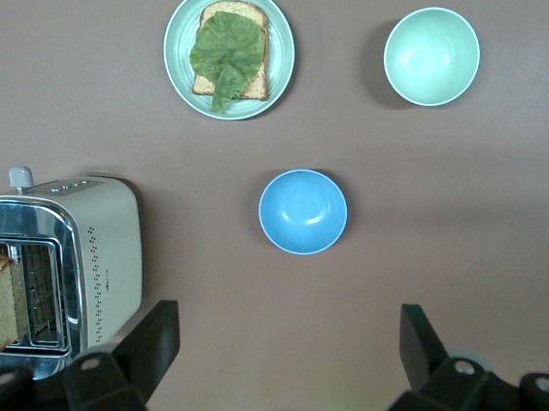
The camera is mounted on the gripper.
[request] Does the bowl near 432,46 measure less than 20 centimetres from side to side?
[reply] Yep.
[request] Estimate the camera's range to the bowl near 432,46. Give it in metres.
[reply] Depth: 0.567 metres.
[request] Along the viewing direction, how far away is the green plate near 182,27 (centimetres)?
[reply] Estimated at 57.4 centimetres.
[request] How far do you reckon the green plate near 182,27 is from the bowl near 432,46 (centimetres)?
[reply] They're about 38.3 centimetres apart.
